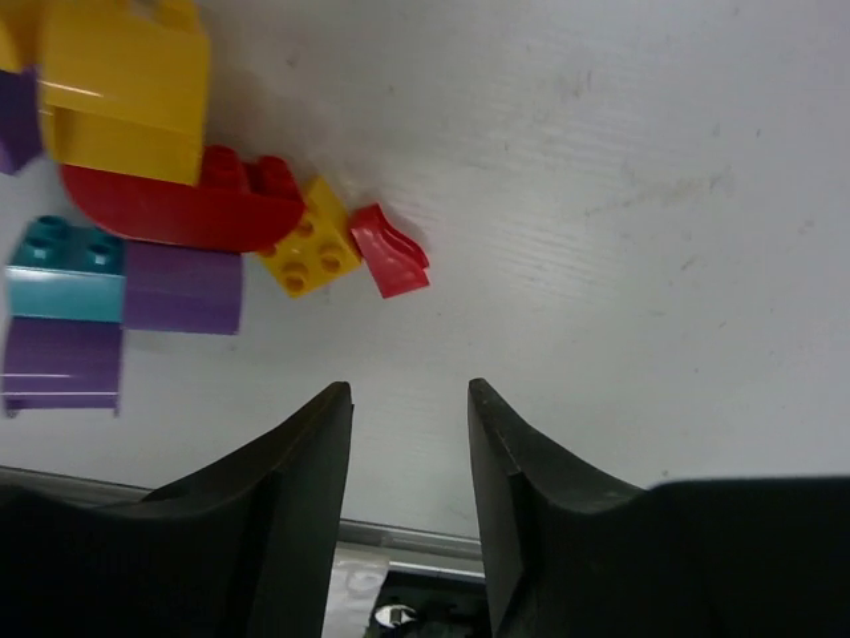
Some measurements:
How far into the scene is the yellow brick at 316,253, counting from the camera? 185mm
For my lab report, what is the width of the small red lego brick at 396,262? 19mm
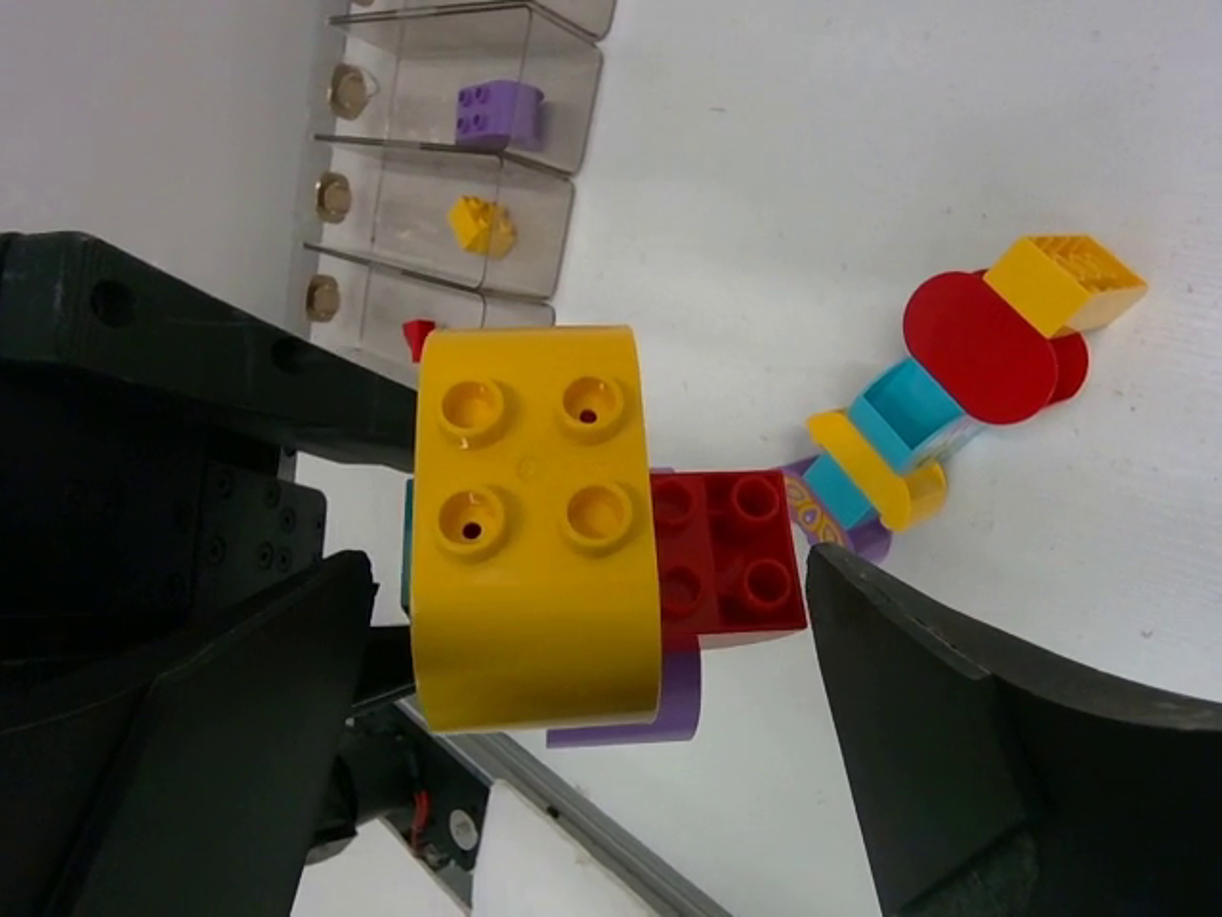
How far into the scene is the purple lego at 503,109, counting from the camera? 450mm
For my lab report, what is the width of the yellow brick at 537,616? 32mm
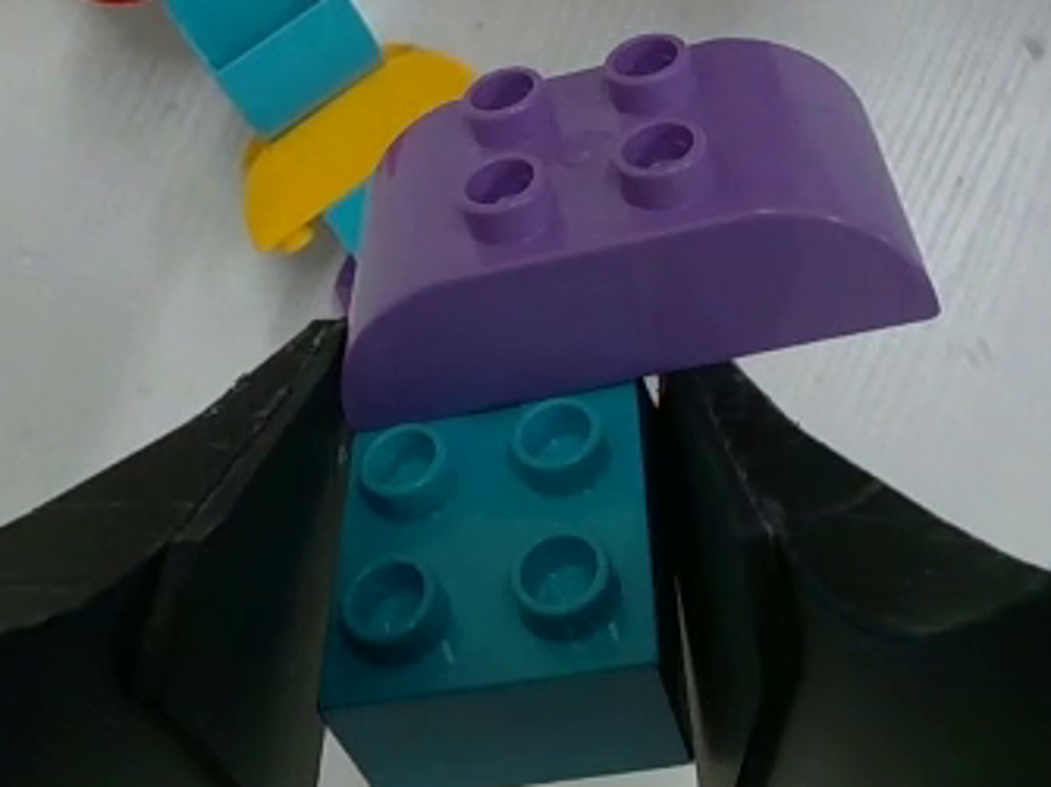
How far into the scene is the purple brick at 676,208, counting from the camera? 119mm
